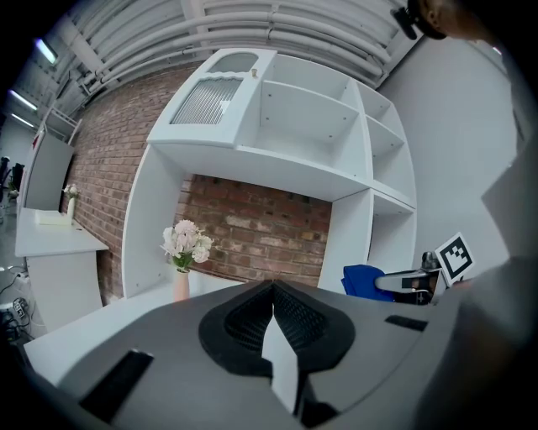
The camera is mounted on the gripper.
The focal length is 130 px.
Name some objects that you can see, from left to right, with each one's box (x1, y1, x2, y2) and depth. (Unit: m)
white flower bouquet: [161, 220, 213, 273]; 0.292 m
pink vase: [174, 271, 190, 302]; 0.335 m

